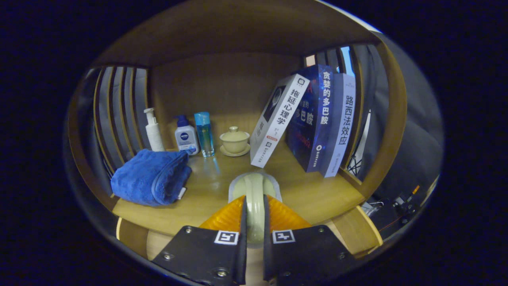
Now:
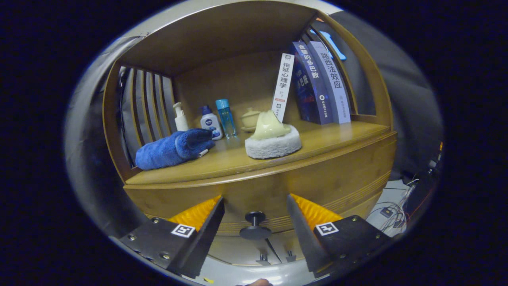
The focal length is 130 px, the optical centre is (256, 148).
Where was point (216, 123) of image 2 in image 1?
[192, 138]
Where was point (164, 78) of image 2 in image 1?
[138, 71]
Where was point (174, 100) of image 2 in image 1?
[147, 96]
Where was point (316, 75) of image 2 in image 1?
[325, 121]
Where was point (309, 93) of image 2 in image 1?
[307, 135]
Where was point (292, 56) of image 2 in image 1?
[306, 81]
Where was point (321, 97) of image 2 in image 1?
[319, 147]
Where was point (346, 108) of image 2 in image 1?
[338, 164]
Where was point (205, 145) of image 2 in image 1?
[182, 180]
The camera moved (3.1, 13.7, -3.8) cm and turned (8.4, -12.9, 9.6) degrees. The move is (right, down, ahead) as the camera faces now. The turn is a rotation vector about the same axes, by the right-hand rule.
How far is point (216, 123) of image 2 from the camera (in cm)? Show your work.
In image 1: (192, 138)
Lens distortion: too large to triangulate
Depth by eye ≈ 40.3 cm
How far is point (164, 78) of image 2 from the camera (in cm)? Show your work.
In image 1: (138, 71)
Lens distortion: too large to triangulate
Depth by eye ≈ 34.4 cm
